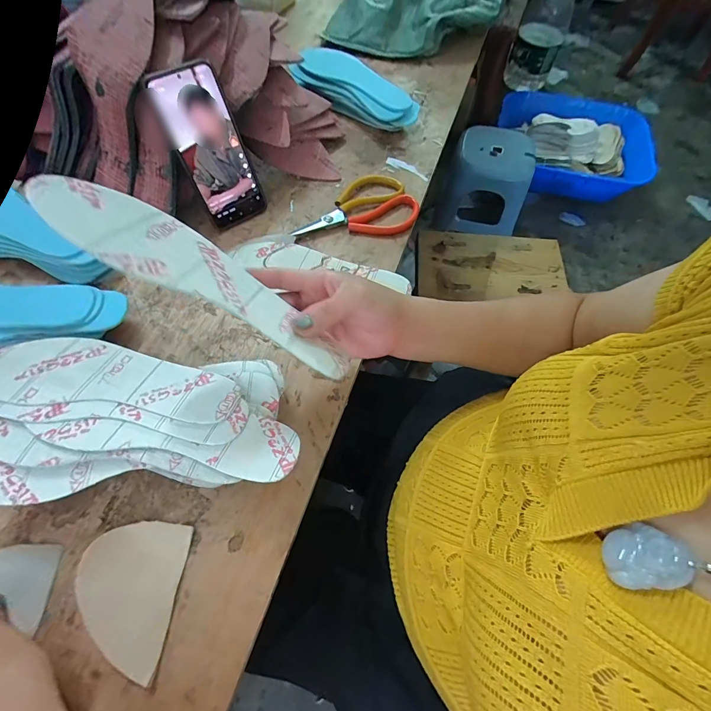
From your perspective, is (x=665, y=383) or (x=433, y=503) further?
(x=433, y=503)

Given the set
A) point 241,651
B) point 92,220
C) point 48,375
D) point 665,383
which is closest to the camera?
point 665,383

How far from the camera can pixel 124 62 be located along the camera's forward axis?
1.212 feet

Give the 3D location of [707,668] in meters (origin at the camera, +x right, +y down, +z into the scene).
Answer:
(0.133, 0.118, 0.137)

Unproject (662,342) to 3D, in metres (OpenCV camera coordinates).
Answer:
(0.170, -0.007, 0.201)

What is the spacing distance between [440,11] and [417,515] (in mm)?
851

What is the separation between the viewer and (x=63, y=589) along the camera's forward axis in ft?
0.96

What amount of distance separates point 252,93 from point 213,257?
0.29m

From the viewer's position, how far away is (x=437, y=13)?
26.42 inches

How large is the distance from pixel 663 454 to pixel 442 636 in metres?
0.21

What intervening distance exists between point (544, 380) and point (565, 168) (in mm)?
1582

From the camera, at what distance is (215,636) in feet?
0.93

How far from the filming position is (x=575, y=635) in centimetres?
16.5

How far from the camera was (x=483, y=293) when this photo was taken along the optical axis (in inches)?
30.50

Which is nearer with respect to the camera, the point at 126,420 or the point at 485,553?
the point at 485,553

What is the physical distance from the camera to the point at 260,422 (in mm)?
311

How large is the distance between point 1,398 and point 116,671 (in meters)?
0.23

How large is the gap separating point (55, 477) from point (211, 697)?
203 mm

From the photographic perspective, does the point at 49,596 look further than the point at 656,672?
Yes

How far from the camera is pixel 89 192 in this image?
0.24 metres

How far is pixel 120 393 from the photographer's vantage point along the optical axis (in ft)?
1.02

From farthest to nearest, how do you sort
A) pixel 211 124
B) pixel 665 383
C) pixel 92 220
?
pixel 211 124 > pixel 92 220 > pixel 665 383

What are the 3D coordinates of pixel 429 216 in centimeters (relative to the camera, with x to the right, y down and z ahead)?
(30.5, -56.9, 149.1)
